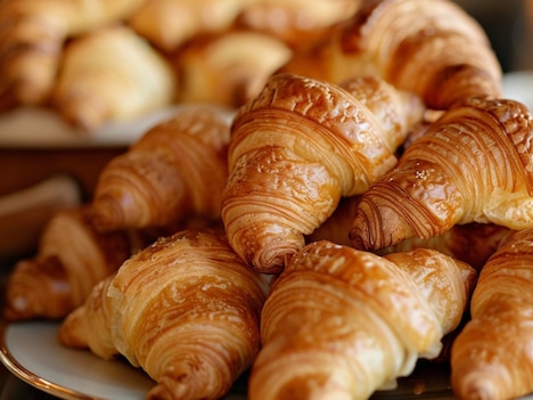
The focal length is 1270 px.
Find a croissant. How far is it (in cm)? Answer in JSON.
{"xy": [494, 178], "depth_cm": 57.2}
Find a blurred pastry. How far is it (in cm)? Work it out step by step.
Position in the image: (66, 266)
Opposite edges: (5, 312), (131, 230)
Apparent size = √((131 - 5)² + (312 - 230)²) = 150 px
Physical size ≈ 8.1 cm
Distance from the camera = focal length × physical size / apparent size = 1270 × 8.1 / 150 = 68.6 cm
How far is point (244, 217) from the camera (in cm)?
57.2
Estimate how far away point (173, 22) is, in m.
0.91
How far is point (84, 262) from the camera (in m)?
0.68
